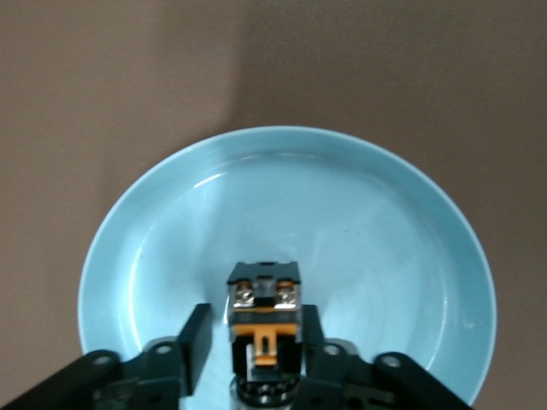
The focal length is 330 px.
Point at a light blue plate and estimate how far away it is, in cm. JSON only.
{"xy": [388, 254], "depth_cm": 14.7}
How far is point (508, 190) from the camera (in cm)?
14.8
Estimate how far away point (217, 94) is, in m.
0.144
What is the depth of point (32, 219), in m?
0.162
